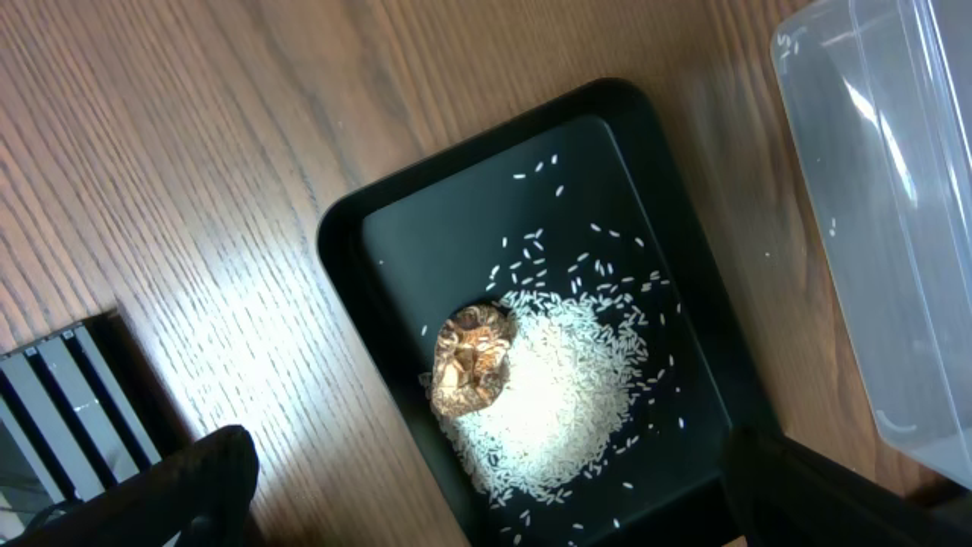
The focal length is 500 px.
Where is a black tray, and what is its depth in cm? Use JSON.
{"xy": [413, 233], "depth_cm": 28.5}
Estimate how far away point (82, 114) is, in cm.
26.2
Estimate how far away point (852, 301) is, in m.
0.31
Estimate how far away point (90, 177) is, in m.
0.27
